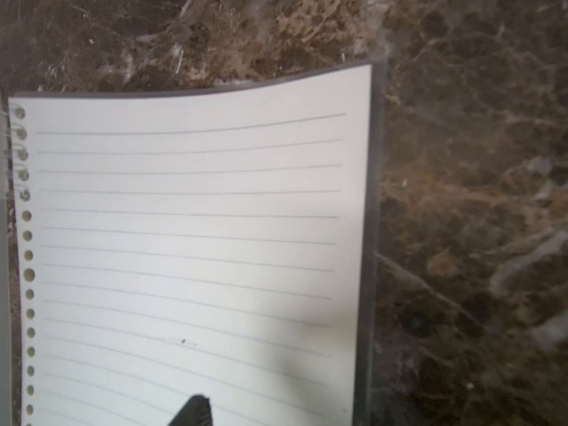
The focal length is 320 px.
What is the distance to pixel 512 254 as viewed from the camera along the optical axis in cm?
9.0

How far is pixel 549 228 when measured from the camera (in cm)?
8.6

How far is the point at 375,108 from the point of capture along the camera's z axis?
11.9 cm

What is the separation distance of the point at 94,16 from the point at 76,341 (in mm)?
207

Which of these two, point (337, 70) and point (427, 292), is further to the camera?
point (337, 70)

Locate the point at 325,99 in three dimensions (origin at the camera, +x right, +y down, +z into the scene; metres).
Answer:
(0.017, -0.042, 0.130)

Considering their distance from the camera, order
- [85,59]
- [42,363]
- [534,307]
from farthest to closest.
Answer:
[85,59], [42,363], [534,307]

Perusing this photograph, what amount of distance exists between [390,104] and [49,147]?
0.770 ft

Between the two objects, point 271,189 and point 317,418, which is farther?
point 271,189

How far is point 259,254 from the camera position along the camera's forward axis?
13.0 centimetres

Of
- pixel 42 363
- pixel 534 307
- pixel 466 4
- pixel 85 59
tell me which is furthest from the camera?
pixel 85 59

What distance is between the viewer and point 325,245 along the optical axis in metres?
0.119

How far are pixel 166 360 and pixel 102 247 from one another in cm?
7.4

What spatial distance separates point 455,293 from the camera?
0.095m

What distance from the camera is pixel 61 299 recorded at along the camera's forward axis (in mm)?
194

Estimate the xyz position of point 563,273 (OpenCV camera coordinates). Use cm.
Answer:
(7.5, 1.5, 8.3)

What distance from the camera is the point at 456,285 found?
0.095 metres

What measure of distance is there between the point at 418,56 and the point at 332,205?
0.188 ft

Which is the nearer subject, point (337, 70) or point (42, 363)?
point (337, 70)

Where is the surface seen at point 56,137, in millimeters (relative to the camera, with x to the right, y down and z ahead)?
(-158, -48, 233)

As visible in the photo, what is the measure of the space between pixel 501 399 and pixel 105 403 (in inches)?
6.81

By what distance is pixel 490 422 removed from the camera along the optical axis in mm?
85

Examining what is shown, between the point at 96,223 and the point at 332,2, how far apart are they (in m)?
0.162
